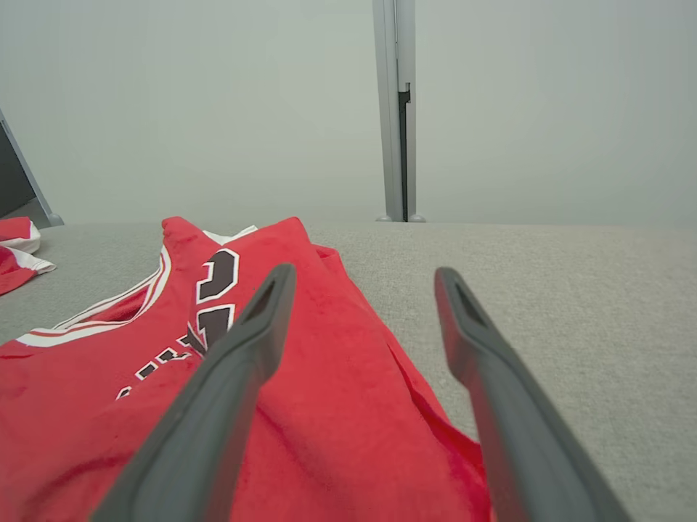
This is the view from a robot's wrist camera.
Question: At what distance from the camera does the jersey at (72, 362) appear? Report lengths in cm. Roughly is fine.
Answer: 25 centimeters

Question: Point (227, 474) closer than 3.4 centimeters to the lens?
Answer: no

Question: If I'm looking through this camera, how far away is point (200, 112)? Report lengths in cm. Roughly is fine.
Answer: 74 centimeters

Question: Can you tell how far point (377, 396) is from the camera? Report lengths in cm. Roughly is fine.
Answer: 18 centimeters

Question: Can you tell me which is farther away, point (28, 426) or point (192, 159)?
Answer: point (192, 159)

